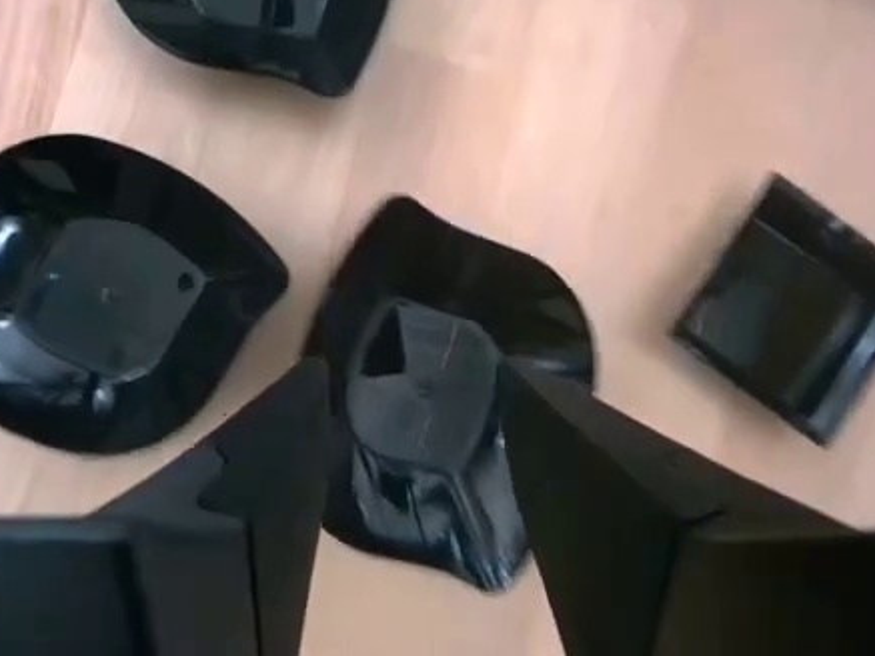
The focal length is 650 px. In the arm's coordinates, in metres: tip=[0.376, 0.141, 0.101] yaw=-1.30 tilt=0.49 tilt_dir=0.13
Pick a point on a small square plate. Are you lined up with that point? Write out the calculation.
Small square plate: pixel (797, 315)
Going straight down, the gripper lands at: (371, 394)
Gap right in the image: about 0.139 m
Gap up in the image: about 0.025 m
Image right, in the arm's axes = (cos(yaw), sin(yaw)) = (cos(-1.30), sin(-1.30)) = (0.267, -0.964)
Image up, in the arm's axes = (-sin(yaw), cos(yaw)) = (0.964, 0.267)
Move = gap right * image right + gap up * image up = 0.139 * (0.267, -0.964) + 0.025 * (0.964, 0.267) = (0.061, -0.127) m
Target = tip + move = (0.376, 0.141) + (0.061, -0.127) = (0.437, 0.014) m
Length of the move = sqrt(0.061^2 + (-0.127)^2) = 0.141 m
Lined up (within 0.02 m)? 0.141 >= 0.02, so no
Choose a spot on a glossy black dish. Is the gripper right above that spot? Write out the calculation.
Glossy black dish: pixel (81, 297)
Going straight down, the gripper lands at: (371, 394)
Gap right in the image: about -0.087 m
Gap up in the image: about 0.029 m
Image right, in the arm's axes = (cos(yaw), sin(yaw)) = (cos(-1.30), sin(-1.30)) = (0.267, -0.964)
Image up, in the arm's axes = (-sin(yaw), cos(yaw)) = (0.964, 0.267)
Move = gap right * image right + gap up * image up = -0.087 * (0.267, -0.964) + 0.029 * (0.964, 0.267) = (0.005, 0.092) m
Target = tip + move = (0.376, 0.141) + (0.005, 0.092) = (0.381, 0.233) m
Length of the move = sqrt(0.005^2 + 0.092^2) = 0.092 m
Lined up (within 0.02 m)? 0.092 >= 0.02, so no
